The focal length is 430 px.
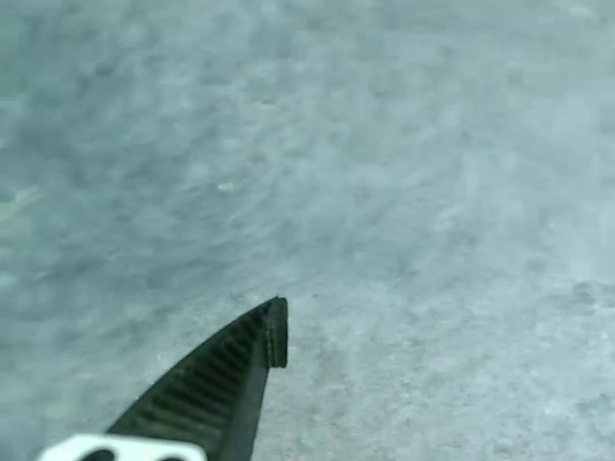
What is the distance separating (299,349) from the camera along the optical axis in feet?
0.48

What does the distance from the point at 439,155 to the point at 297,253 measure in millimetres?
53

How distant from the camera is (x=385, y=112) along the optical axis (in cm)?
12.5

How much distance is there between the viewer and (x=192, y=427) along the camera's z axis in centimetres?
8.0

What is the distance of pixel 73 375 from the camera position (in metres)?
0.14

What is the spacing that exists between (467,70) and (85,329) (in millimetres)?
142

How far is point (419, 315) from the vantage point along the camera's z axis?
5.71 inches

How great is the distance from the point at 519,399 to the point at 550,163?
8.5cm

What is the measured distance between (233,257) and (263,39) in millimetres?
65

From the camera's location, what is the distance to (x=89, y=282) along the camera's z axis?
137 millimetres

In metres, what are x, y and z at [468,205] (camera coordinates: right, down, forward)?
(0.047, -0.008, 0.135)

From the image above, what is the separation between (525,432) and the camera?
0.529 ft

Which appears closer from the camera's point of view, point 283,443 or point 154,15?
point 154,15

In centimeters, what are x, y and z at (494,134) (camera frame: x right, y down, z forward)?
(5.2, -2.9, 12.9)

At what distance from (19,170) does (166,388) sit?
84mm

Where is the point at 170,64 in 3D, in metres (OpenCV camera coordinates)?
(-0.040, -0.045, 0.118)

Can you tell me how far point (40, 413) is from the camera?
14.8 cm

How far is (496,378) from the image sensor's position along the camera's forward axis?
0.506 ft

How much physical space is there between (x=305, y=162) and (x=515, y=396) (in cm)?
11.3
